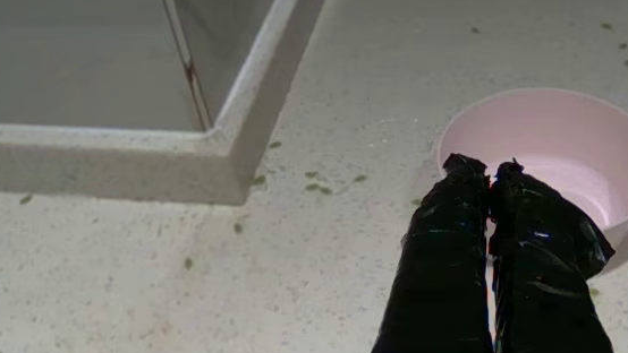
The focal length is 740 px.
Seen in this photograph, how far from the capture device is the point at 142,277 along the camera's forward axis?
0.379m

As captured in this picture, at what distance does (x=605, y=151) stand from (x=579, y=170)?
18mm

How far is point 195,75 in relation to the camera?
1.153 ft

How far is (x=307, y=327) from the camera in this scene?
34.3 centimetres

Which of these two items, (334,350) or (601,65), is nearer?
(334,350)

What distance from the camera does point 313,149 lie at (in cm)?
42.9

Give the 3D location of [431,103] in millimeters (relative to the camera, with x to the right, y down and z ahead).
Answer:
(72, -44, 453)

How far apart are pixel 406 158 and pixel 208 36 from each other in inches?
4.97

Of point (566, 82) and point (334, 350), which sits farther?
point (566, 82)

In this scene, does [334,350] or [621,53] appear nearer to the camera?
[334,350]

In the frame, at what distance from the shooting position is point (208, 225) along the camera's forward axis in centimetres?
39.3

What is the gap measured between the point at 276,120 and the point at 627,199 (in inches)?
8.01

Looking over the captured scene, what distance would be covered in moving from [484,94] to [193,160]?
188mm

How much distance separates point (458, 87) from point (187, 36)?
7.40 inches

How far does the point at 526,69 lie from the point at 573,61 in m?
0.032

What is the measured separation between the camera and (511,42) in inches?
19.37

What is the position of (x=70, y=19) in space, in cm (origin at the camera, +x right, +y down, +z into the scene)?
(-10.2, -6.6, 33.9)

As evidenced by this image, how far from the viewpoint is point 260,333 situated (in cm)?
34.5

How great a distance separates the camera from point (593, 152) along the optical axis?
1.263 feet

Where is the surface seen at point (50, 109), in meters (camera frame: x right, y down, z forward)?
(-0.122, -0.030, 0.371)

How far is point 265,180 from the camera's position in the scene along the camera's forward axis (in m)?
0.412
